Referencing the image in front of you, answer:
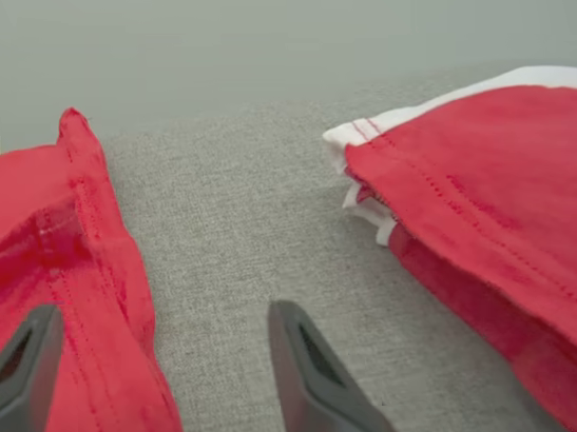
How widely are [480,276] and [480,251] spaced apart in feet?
0.034

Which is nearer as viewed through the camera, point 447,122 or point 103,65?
point 447,122

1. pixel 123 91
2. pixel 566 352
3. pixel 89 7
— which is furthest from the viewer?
pixel 123 91

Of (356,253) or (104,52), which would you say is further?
(104,52)

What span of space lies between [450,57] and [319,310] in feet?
1.897

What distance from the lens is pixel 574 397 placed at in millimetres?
131

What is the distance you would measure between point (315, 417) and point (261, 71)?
0.568 metres

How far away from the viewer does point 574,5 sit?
699mm

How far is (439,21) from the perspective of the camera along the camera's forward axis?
65.5 centimetres

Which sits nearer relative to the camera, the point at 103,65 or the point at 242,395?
the point at 242,395

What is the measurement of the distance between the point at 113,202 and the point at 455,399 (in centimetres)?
13.6

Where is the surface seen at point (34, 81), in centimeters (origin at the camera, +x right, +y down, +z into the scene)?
(-27.0, -15.0, 53.2)

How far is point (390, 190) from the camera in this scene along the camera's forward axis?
6.78 inches

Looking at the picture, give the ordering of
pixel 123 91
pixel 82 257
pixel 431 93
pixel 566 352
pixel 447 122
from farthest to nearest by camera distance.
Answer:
1. pixel 123 91
2. pixel 431 93
3. pixel 447 122
4. pixel 82 257
5. pixel 566 352

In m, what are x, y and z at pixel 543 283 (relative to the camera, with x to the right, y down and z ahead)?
(0.056, 0.016, 0.134)

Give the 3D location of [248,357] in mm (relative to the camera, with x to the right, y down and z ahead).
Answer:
(-11, 42, 154)

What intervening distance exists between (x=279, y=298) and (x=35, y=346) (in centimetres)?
10.2

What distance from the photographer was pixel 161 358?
15.0 cm

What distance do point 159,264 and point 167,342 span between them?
0.039 metres

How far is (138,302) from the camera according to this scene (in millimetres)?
158

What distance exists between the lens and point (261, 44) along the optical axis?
59.8 cm

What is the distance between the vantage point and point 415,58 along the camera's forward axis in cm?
67.0

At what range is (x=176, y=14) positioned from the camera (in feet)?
1.801
